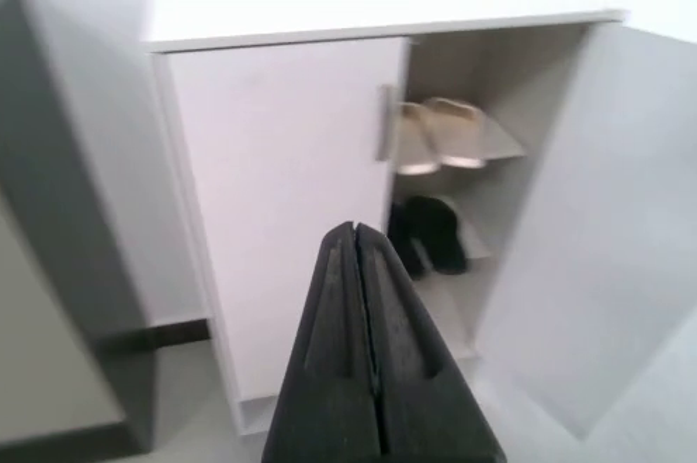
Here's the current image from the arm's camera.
range to the handle located at (385, 91) (millimeters): 488
the black slipper located at (433, 222)_width (millimeters): 76
